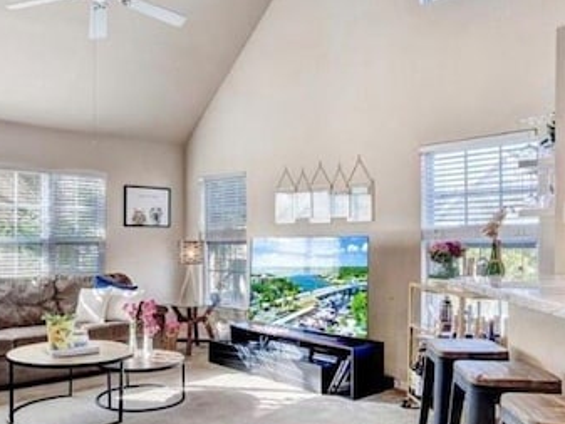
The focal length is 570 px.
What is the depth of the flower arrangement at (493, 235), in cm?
307.0
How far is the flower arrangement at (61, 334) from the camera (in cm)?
403.5
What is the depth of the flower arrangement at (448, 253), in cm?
384.9
